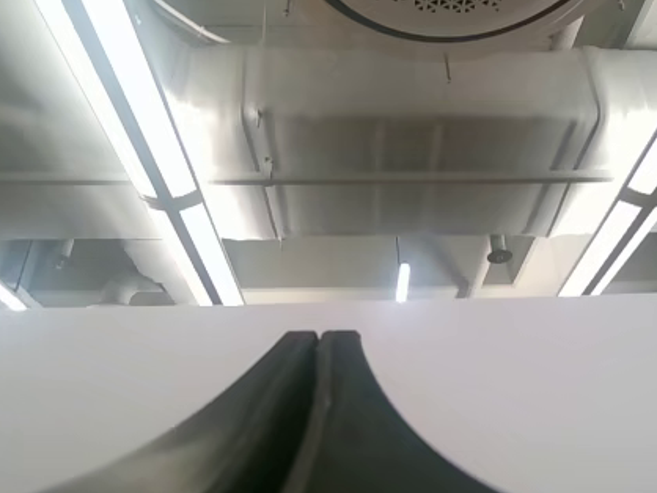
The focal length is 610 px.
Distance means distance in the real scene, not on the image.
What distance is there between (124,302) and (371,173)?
6.965 ft

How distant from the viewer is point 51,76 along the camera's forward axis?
2.144 meters

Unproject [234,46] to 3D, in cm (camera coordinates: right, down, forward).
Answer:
(-37.2, -80.4, 243.7)

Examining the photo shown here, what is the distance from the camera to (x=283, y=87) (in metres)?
2.295

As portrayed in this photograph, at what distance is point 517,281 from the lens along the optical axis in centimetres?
444.8

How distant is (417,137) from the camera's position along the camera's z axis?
7.677ft

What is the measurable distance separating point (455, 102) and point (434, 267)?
7.134 ft

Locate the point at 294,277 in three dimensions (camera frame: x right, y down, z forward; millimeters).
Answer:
(-223, 205, 4279)

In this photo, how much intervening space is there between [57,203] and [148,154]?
0.839 metres

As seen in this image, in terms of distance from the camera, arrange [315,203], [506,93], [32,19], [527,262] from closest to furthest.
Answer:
[32,19]
[506,93]
[315,203]
[527,262]

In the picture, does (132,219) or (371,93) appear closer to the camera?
(371,93)

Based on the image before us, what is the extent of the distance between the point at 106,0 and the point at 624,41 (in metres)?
1.930

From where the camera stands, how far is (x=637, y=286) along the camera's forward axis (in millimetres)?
4330

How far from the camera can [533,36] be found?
1669 millimetres

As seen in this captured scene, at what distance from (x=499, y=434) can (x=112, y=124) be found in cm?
182.1

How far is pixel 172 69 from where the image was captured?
2.336m

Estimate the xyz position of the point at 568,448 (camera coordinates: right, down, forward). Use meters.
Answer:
(0.242, 0.204, 0.611)

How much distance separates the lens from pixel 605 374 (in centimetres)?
64.3

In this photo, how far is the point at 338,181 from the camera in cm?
260.2

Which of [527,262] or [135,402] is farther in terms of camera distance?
[527,262]

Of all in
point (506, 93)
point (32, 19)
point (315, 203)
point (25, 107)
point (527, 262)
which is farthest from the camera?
point (527, 262)

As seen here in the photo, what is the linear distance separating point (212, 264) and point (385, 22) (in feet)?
5.326

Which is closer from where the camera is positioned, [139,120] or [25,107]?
[139,120]
